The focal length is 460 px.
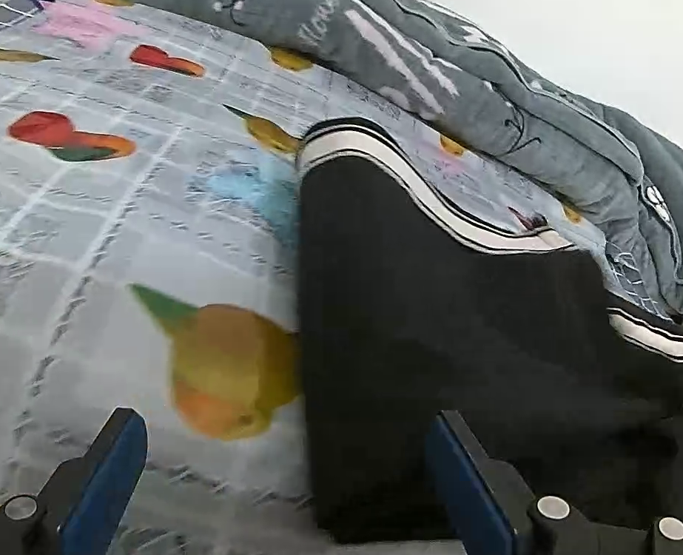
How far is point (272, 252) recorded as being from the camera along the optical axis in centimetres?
23.1

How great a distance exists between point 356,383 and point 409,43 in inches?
20.17

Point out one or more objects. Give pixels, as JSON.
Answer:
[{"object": "black pants", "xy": [412, 314]}]

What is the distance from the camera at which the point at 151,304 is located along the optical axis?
167mm

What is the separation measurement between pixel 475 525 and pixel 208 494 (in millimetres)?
89

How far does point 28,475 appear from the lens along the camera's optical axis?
108mm

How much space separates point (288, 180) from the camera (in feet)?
0.992

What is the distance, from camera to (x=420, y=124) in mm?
584

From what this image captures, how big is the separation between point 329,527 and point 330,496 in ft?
0.044

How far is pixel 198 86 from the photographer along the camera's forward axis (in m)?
0.384

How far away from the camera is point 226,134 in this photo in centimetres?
31.5

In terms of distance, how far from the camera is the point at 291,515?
0.456 ft

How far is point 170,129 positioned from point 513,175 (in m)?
0.526

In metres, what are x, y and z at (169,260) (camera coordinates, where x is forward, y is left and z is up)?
(0.190, 0.075, 0.008)

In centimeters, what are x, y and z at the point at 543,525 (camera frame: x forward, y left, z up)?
(6.7, -3.8, -4.3)

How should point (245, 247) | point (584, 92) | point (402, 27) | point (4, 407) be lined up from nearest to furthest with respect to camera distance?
point (4, 407) → point (245, 247) → point (402, 27) → point (584, 92)

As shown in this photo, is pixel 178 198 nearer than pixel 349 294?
No

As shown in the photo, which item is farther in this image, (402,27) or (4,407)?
(402,27)
